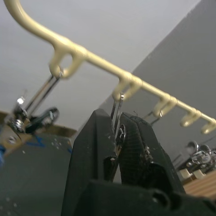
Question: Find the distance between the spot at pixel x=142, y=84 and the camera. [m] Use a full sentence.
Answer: In camera coordinates, the spot at pixel x=142, y=84 has a depth of 0.132 meters.

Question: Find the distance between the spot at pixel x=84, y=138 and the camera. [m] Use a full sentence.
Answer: In camera coordinates, the spot at pixel x=84, y=138 has a depth of 0.072 meters.

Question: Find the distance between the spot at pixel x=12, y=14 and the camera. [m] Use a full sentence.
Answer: In camera coordinates, the spot at pixel x=12, y=14 has a depth of 0.090 meters.

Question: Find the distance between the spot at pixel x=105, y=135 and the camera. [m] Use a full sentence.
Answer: In camera coordinates, the spot at pixel x=105, y=135 has a depth of 0.071 meters.

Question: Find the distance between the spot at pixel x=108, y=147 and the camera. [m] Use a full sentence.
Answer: In camera coordinates, the spot at pixel x=108, y=147 has a depth of 0.066 meters.

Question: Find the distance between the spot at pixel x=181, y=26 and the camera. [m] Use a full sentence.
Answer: In camera coordinates, the spot at pixel x=181, y=26 has a depth of 0.854 meters.

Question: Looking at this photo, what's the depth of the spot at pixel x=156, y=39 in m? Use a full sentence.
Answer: Measured from the camera, the spot at pixel x=156, y=39 is 0.933 meters away.

